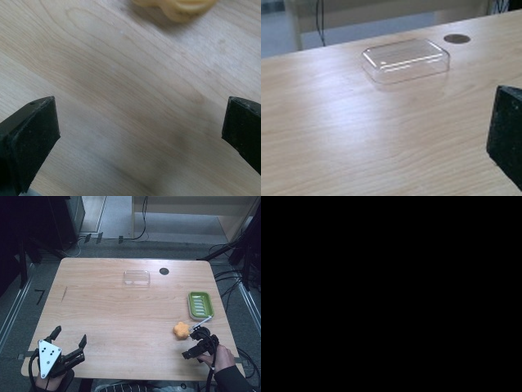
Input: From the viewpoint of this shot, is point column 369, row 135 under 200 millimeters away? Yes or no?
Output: no
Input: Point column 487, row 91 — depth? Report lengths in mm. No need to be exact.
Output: 473 millimeters
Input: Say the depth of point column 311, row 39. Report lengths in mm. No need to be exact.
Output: 1360 millimeters
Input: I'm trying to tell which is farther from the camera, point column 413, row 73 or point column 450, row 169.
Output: point column 413, row 73
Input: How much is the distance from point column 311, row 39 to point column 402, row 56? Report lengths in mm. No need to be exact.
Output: 902 millimeters
